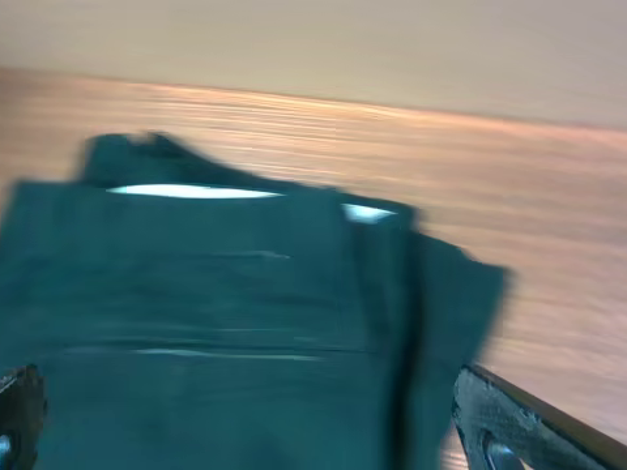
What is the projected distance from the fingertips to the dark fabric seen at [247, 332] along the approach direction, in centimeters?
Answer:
14.6 cm
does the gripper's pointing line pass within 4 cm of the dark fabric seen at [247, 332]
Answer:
no
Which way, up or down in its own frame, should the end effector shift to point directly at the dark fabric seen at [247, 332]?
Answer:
down
